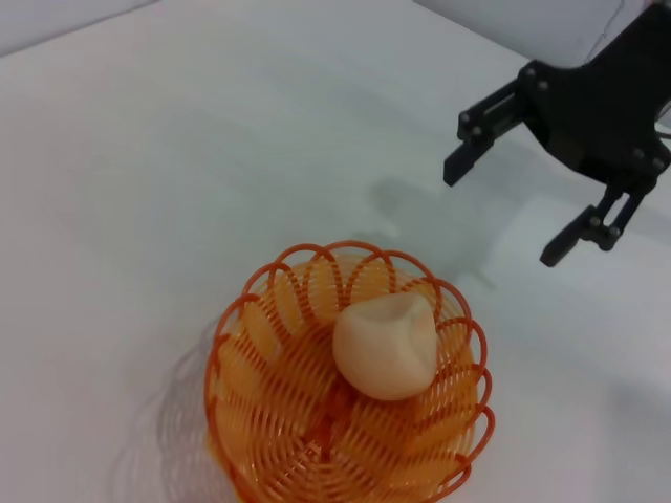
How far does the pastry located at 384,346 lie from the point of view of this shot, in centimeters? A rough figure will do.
roughly 30cm
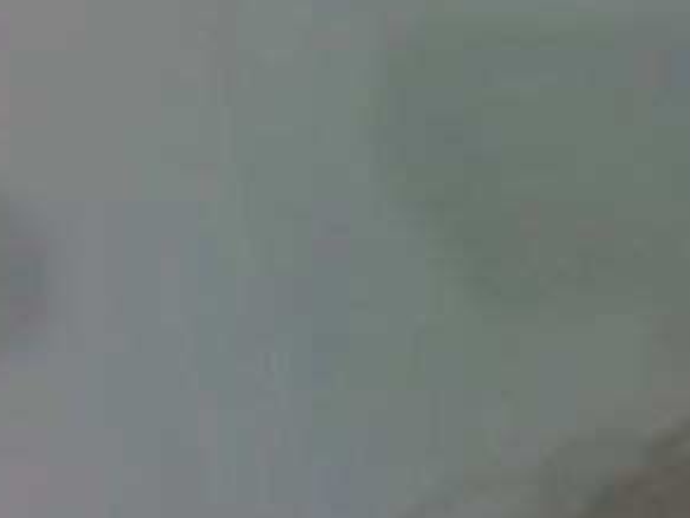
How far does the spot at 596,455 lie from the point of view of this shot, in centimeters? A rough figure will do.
roughly 25cm
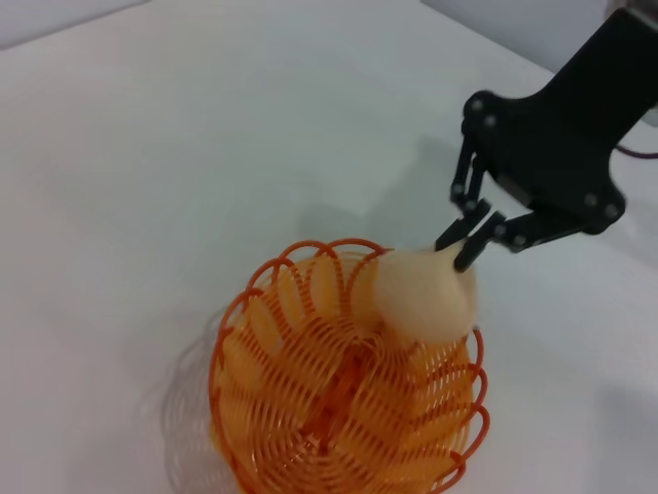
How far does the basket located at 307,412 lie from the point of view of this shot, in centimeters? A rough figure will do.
roughly 30cm
